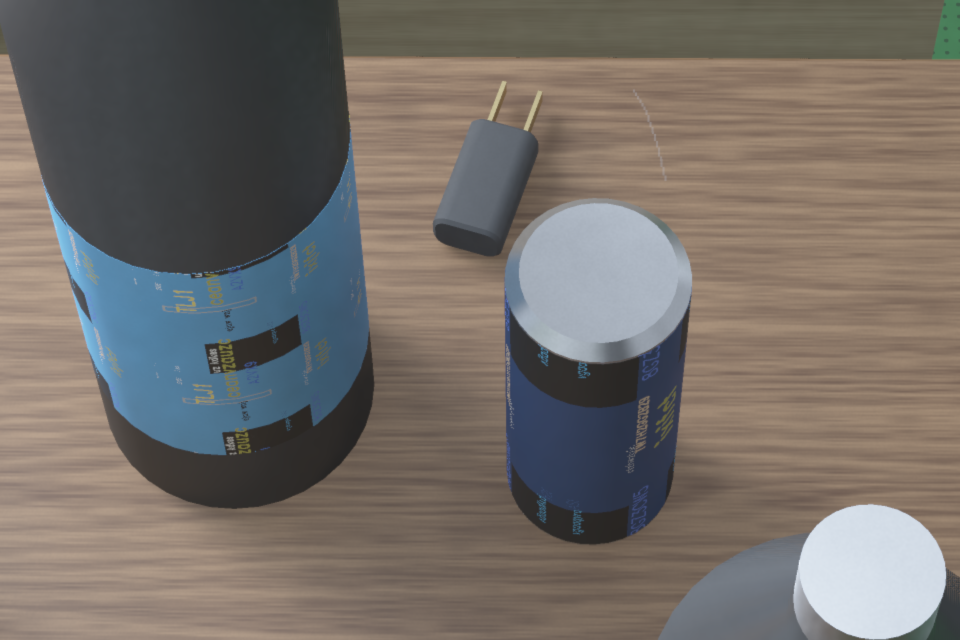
The estimated distance from the can located at x=594, y=368 to the spot at x=521, y=286 is 3.1 cm.
Taking the can located at x=594, y=368 as the reference, the plug located at x=487, y=182 is farther away by 15.6 cm.
The distance of the spot at x=943, y=379 from the plug located at x=487, y=182 is about 16.3 cm.
The distance separating the spot at x=683, y=605 and the spot at x=132, y=95 is roughly 19.2 cm.
Between the spot at x=269, y=354 and the spot at x=657, y=595, the distance is 15.6 cm.
